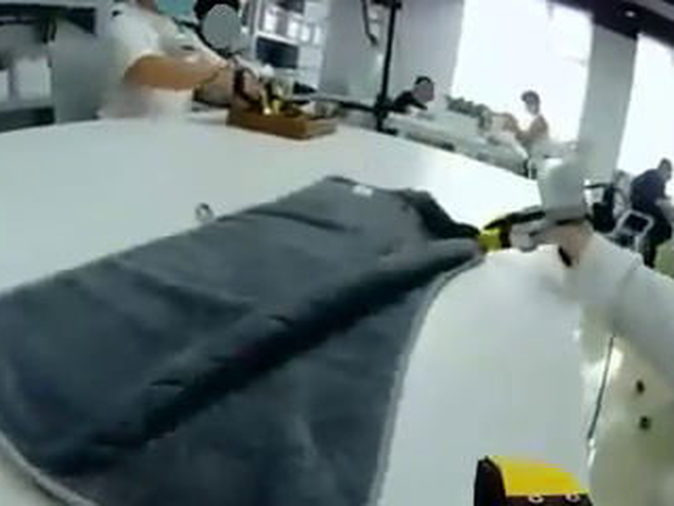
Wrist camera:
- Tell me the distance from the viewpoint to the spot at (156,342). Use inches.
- The spot at (156,342) sits 11.0 inches from the camera.
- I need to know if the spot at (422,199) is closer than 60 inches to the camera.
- Yes.
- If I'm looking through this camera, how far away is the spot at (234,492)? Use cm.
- Measured from the camera, the spot at (234,492) is 19.0 centimeters away.
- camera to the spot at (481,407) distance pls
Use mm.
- Along the camera's viewing axis, the spot at (481,407) is 311 millimeters out.
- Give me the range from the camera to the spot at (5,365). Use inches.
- The camera is separated from the spot at (5,365) by 8.3 inches.
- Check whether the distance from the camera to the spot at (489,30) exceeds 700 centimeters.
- No.
